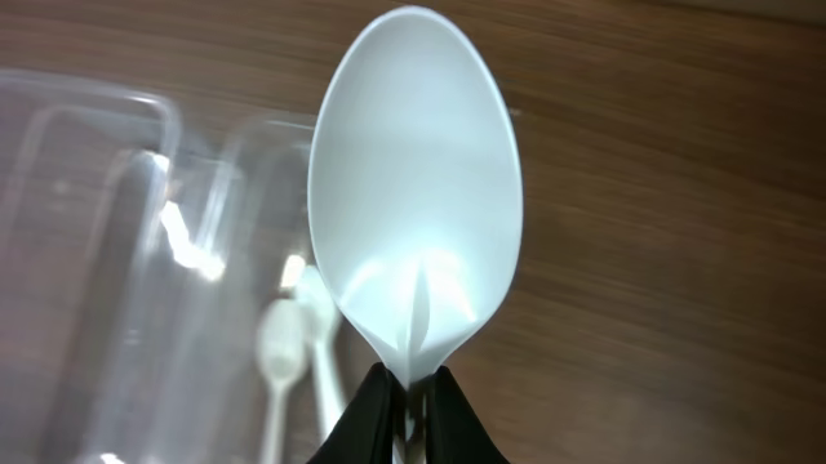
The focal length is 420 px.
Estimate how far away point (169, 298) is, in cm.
31.6
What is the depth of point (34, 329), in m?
0.323
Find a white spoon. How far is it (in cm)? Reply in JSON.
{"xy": [282, 348], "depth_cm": 30.2}
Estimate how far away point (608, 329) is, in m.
0.288
